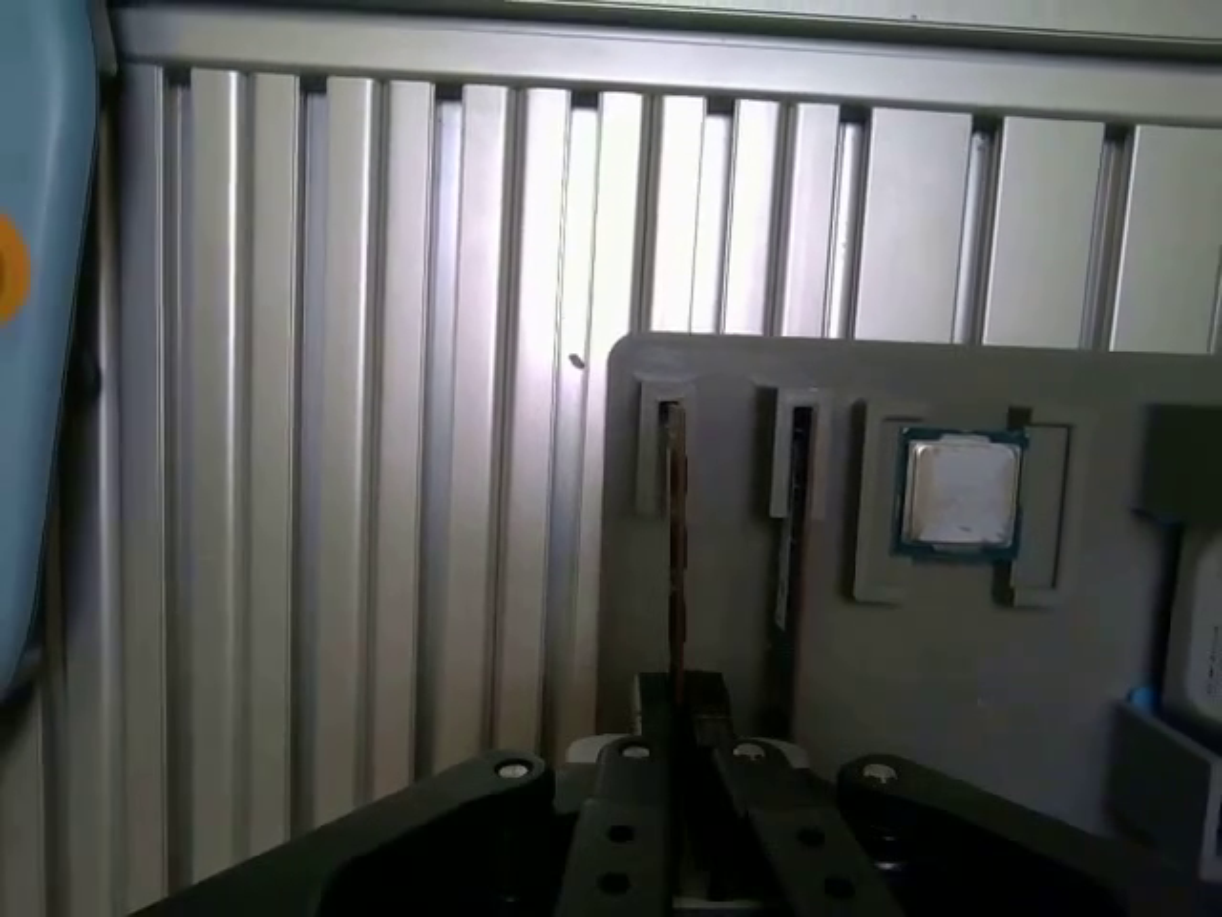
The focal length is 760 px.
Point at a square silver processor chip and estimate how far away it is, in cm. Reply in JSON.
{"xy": [961, 488], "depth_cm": 21.1}
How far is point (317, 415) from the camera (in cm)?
22.8
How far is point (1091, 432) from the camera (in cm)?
22.0
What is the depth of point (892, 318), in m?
0.224
